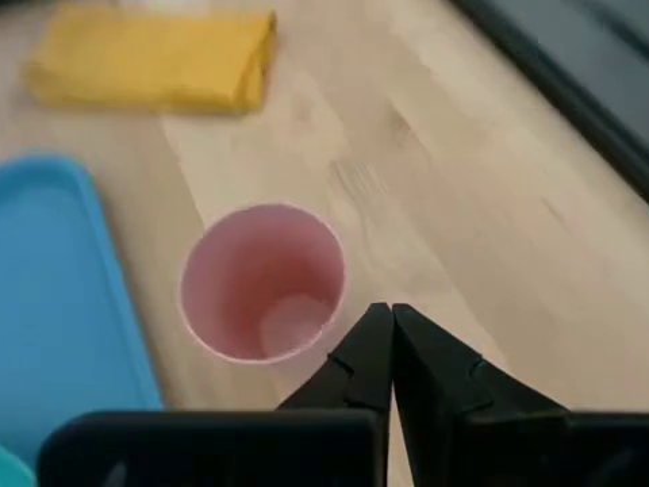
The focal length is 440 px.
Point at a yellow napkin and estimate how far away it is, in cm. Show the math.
Pixel: (154, 61)
Edge pixels: (30, 55), (270, 63)
Size in pixels = sqrt((270 - 30)**2 + (63 - 55)**2) = 240 px
True size ~ 23.3 cm
Depth = focal length * true size / size in pixels = 440 * 23.3 / 240 = 42.7 cm
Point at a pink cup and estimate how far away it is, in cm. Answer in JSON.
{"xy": [264, 283], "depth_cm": 26.6}
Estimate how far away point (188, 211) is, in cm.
34.8
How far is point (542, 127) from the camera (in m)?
0.359
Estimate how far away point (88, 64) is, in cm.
41.2
